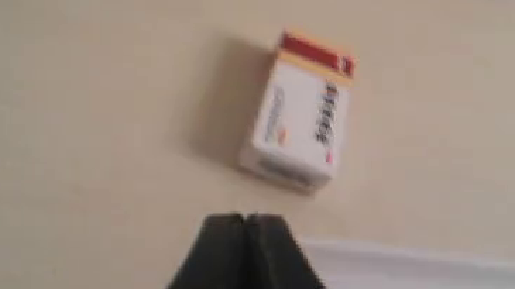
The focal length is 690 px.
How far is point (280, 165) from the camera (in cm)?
45.1
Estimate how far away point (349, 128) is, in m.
0.527
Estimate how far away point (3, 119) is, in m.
0.439
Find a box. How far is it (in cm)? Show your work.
Pixel: (295, 141)
Opposite edges: (262, 99), (345, 128)
Size in the image = √((345 − 262)² + (128 − 99)²) = 88 px
Actual size ≈ 6.1 cm
Depth = focal length × actual size ÷ size in the image = 690 × 6.1 ÷ 88 = 47.8 cm
